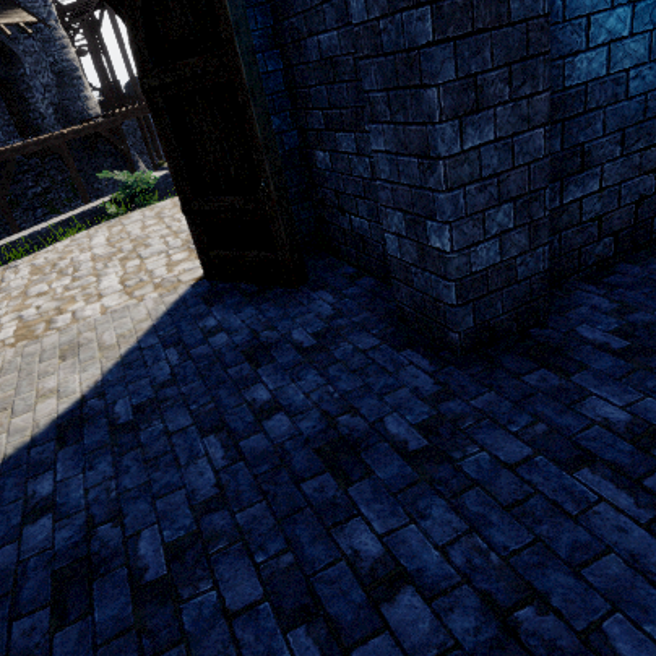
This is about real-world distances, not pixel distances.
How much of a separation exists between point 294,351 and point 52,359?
2.52 meters

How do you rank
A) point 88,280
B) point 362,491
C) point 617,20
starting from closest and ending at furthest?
point 362,491
point 617,20
point 88,280

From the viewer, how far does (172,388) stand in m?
3.93

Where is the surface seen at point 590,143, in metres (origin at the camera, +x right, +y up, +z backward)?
(1.82, 1.28, -3.79)

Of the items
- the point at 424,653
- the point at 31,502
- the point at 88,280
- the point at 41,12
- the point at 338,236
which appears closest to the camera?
the point at 424,653

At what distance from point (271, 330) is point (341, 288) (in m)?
0.89

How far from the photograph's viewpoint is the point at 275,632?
207cm

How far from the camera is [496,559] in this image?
219cm

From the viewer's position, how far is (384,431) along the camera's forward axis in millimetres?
3042

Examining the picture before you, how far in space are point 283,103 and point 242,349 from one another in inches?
104

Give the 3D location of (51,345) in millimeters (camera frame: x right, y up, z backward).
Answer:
(-2862, -183, -5184)

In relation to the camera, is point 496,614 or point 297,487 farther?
point 297,487

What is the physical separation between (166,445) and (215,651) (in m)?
1.51

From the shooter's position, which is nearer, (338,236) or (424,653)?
(424,653)

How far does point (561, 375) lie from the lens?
3190 millimetres

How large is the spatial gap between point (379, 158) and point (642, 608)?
281 centimetres

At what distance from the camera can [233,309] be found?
5057 millimetres

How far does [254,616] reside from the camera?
215 centimetres

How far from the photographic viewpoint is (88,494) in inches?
119

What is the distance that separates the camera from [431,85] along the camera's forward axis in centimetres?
281

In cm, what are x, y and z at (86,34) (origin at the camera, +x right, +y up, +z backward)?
(-1443, 1737, -3056)

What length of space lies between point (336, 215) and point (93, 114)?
87.0 ft

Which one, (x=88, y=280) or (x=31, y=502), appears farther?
(x=88, y=280)
